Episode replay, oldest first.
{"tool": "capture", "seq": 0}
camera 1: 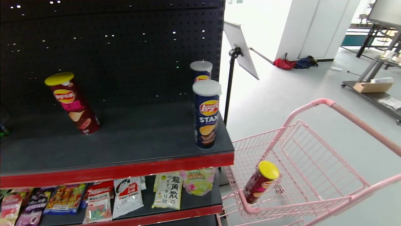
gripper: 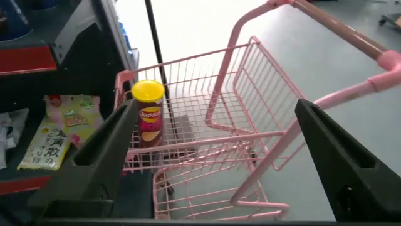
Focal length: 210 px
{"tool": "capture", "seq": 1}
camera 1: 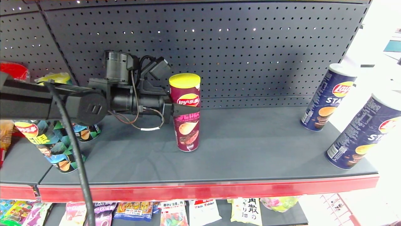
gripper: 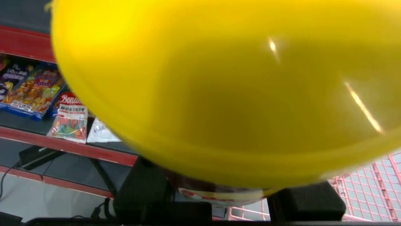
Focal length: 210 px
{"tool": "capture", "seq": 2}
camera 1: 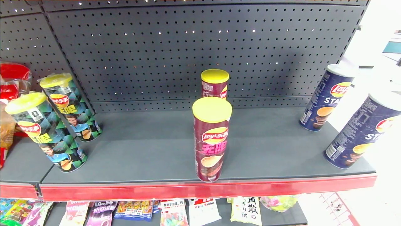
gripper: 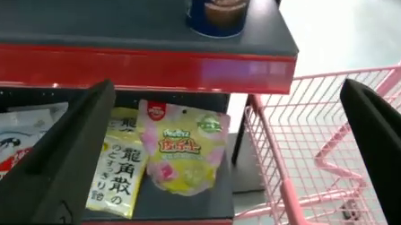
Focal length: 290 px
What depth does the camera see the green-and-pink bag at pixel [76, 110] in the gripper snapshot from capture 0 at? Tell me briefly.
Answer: About 59.7cm from the camera.
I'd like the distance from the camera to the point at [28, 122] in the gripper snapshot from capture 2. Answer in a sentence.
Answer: The point at [28, 122] in the gripper snapshot from capture 2 sits about 65.3cm away.
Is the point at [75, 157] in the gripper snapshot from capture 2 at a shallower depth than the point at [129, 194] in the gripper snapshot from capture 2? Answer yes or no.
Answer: yes
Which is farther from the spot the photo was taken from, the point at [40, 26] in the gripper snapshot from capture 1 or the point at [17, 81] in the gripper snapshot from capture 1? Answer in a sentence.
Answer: The farther one is the point at [17, 81] in the gripper snapshot from capture 1.
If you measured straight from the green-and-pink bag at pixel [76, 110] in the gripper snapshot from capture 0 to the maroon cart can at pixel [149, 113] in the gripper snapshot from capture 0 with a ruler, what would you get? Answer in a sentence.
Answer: The distance is about 28.8cm.
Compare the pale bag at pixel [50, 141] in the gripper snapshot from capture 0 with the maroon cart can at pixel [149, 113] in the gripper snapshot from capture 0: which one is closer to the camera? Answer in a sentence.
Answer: The maroon cart can is nearer.
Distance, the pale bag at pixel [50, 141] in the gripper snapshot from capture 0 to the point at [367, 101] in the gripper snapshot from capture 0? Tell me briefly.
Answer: Roughly 202.5cm in a straight line.
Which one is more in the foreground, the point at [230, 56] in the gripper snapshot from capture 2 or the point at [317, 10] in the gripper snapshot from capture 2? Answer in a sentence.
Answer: It looks like the point at [230, 56] in the gripper snapshot from capture 2 is nearer.
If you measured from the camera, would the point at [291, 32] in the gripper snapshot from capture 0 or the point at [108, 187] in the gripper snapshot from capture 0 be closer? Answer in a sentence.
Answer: The point at [108, 187] in the gripper snapshot from capture 0 sits closer.
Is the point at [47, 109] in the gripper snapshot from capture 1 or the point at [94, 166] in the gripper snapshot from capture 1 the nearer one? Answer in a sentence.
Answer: It looks like the point at [47, 109] in the gripper snapshot from capture 1 is nearer.
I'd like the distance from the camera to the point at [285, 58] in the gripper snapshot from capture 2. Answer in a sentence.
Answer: Its depth is about 30.0cm.
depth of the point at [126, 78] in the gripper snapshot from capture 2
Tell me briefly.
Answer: Estimated at 28.9cm.
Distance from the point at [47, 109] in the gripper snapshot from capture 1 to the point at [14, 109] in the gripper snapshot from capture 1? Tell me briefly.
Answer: About 9.9cm.
